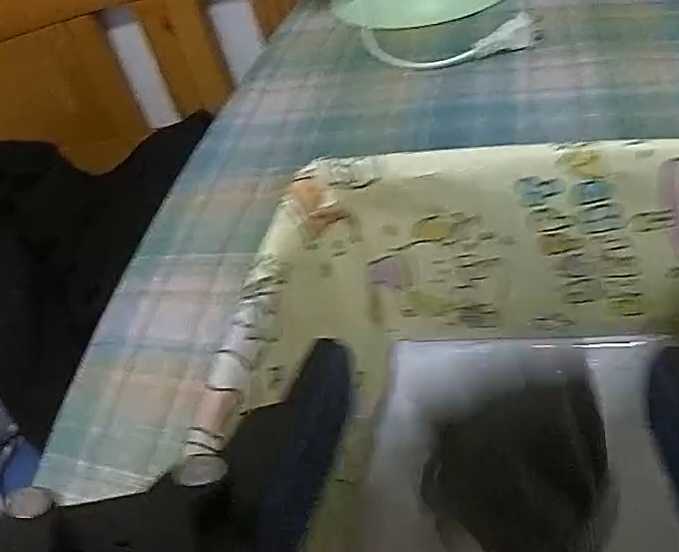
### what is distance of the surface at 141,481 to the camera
0.251 meters

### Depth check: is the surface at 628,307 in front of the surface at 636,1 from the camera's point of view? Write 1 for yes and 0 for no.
1

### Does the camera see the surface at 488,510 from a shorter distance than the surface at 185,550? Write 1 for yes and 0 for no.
0

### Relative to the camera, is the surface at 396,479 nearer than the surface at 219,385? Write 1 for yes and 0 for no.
0

